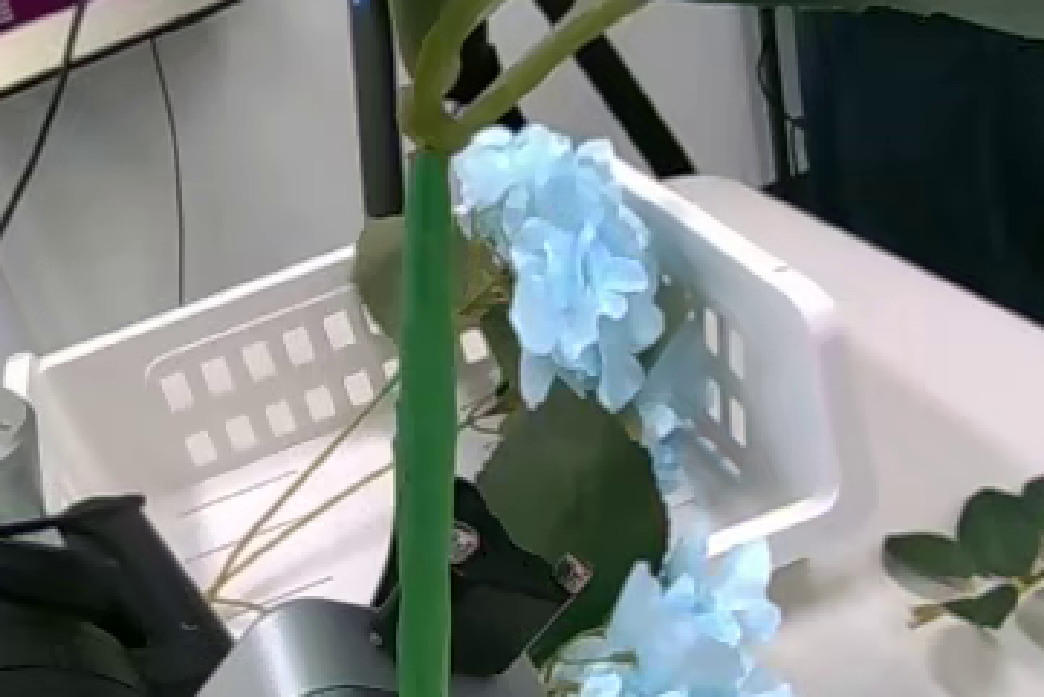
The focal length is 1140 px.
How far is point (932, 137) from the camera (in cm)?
99.8
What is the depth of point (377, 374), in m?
0.688
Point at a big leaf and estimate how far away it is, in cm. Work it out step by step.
Pixel: (568, 469)
Edges: (542, 406), (610, 606)
Size in the image = sqrt((610 - 542)^2 + (606 - 406)^2) = 211 px
Physical size ≈ 7.5 cm
Depth = focal length * physical size / size in the image = 1140 * 7.5 / 211 = 40.5 cm
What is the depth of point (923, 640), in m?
0.459
